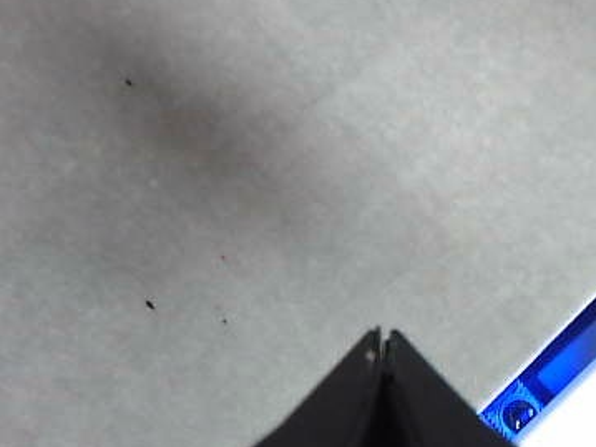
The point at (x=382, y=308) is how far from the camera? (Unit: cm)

Roughly 39 cm from the viewpoint.

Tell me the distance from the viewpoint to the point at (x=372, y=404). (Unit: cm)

Roughly 11 cm.

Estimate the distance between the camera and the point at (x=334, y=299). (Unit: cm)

Approximately 39 cm.

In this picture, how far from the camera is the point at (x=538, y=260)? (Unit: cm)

Roughly 39 cm from the viewpoint.

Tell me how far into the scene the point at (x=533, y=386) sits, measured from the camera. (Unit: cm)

Around 39 cm.

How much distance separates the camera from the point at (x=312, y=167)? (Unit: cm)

Roughly 41 cm.

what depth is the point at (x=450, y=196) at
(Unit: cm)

Estimated at 40 cm.

